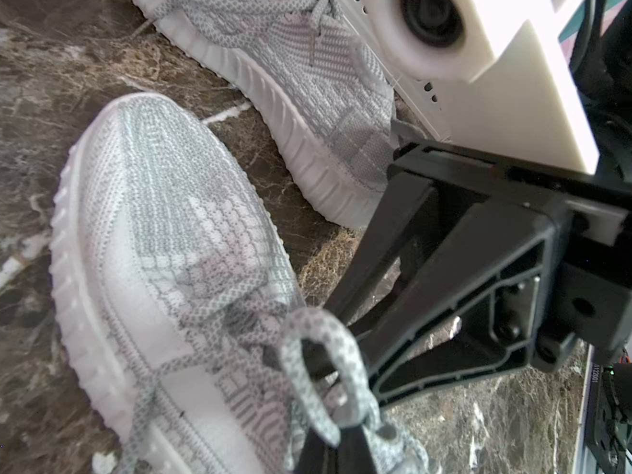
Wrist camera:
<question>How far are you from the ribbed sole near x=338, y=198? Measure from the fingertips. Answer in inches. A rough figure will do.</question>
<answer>approximately 5 inches</answer>
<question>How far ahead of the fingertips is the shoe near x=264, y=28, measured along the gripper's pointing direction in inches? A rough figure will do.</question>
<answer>approximately 5 inches</answer>
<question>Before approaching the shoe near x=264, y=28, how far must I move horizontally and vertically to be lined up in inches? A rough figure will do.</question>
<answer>1 inch to the left, then 4 inches up</answer>
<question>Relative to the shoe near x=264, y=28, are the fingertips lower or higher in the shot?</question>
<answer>lower</answer>
